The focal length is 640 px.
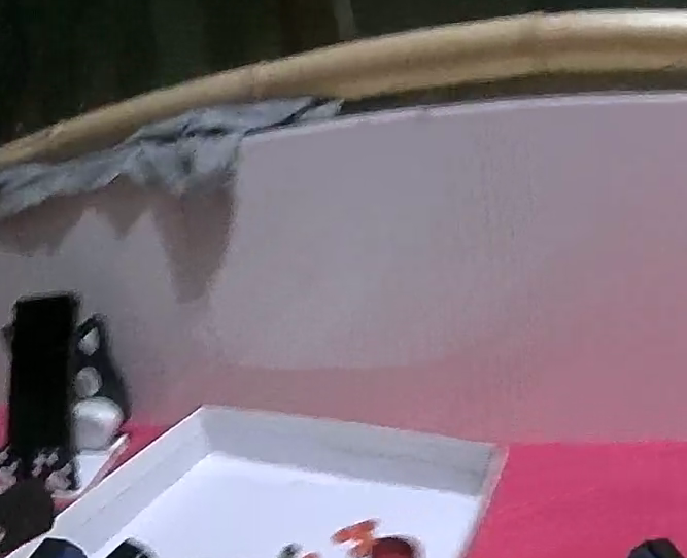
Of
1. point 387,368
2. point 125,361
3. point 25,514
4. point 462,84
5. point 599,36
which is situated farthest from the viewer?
point 125,361

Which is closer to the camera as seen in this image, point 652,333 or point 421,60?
point 652,333

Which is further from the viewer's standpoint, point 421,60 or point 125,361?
point 125,361

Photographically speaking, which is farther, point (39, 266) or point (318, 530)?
point (39, 266)

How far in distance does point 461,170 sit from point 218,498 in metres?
0.288

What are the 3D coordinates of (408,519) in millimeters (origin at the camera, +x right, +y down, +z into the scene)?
(42, 154, 385)

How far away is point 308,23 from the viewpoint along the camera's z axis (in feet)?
1.726

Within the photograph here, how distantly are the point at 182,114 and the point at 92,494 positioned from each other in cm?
29.5

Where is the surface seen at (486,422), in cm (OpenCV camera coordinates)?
(10.8, 10.7, 45.9)

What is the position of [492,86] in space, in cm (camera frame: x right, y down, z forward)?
(10.4, -13.8, 42.9)

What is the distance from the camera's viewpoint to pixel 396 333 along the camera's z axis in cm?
46.3

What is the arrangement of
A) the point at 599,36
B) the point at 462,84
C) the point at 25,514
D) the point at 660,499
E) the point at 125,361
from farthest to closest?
the point at 125,361, the point at 462,84, the point at 599,36, the point at 660,499, the point at 25,514

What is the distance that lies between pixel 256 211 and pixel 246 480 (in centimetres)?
20.1

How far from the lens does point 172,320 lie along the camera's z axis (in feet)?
1.716

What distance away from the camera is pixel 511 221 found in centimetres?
41.4

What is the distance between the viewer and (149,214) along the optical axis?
50.1cm

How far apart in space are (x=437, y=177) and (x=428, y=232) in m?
0.039

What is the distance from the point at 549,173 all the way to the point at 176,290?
0.306m

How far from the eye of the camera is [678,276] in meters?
0.385

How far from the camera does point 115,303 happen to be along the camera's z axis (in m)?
0.538

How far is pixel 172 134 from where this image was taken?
48.0cm

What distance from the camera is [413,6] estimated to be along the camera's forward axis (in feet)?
1.882

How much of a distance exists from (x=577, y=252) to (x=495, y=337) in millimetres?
84
